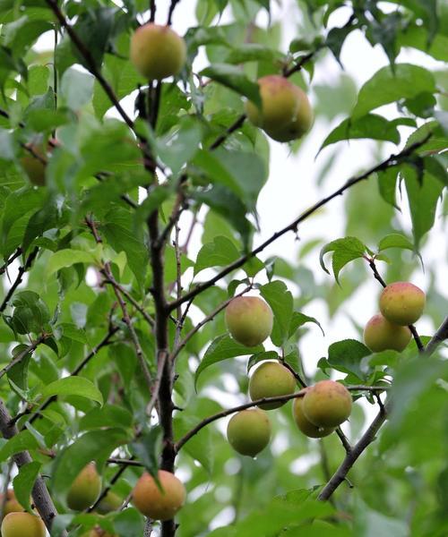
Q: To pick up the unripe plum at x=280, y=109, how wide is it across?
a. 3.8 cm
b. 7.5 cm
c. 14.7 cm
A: a. 3.8 cm
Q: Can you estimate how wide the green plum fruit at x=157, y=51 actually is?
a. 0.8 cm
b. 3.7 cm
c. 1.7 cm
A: b. 3.7 cm
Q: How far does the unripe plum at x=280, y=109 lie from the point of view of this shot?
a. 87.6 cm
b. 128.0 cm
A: a. 87.6 cm
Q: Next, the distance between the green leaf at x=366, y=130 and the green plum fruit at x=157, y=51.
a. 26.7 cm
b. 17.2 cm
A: b. 17.2 cm
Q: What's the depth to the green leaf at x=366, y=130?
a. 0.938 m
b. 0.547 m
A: a. 0.938 m
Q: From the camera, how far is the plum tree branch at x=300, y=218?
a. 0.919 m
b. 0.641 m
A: a. 0.919 m
